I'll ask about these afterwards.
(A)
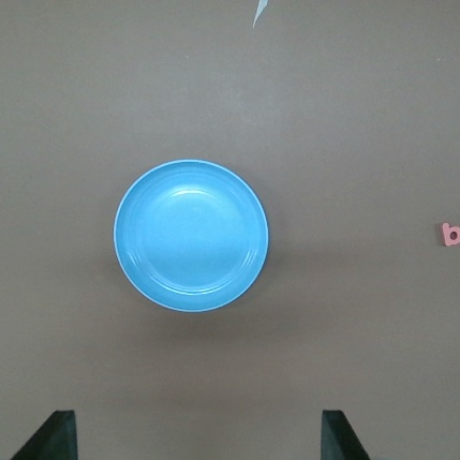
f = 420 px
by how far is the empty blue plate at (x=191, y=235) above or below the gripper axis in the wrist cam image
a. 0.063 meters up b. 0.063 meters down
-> a. 0.063 meters up
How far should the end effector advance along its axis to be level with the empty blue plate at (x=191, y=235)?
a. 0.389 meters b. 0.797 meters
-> a. 0.389 meters
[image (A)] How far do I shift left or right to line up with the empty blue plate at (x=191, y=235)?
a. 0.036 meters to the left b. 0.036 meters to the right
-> a. 0.036 meters to the left
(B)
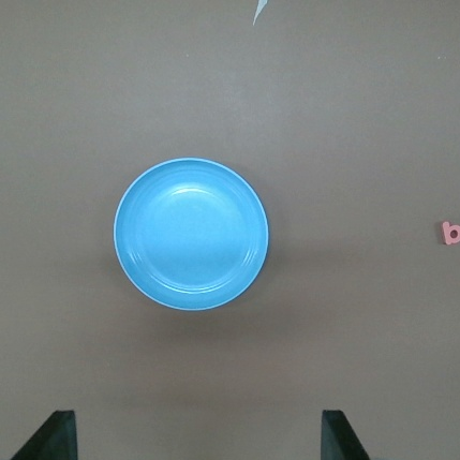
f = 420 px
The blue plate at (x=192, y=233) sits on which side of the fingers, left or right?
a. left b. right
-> a. left
